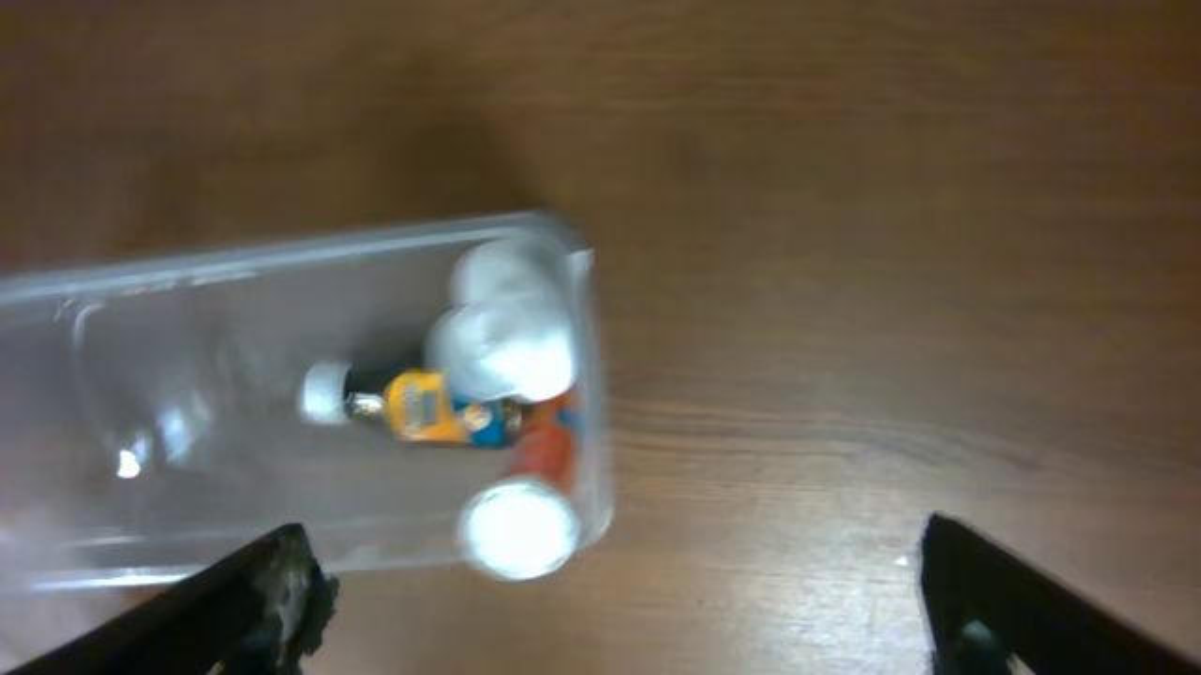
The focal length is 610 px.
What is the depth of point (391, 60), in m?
0.298
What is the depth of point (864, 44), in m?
0.282
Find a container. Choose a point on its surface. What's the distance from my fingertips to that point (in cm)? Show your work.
Where the fingertips would meet: at (593, 559), depth ≈ 9.5 cm
Container: at (164, 458), depth ≈ 35.9 cm
Forward = object depth - fingertip depth = 35.9 - 9.5 = 26.4 cm
Right of the fingertips ≈ -25.6 cm
Down from the fingertips ≈ 3.8 cm
Total distance = √(forward² + right² + down²) = √(26.4² + (-25.6)² + 3.8²) = 37.0 cm
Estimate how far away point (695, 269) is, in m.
0.310
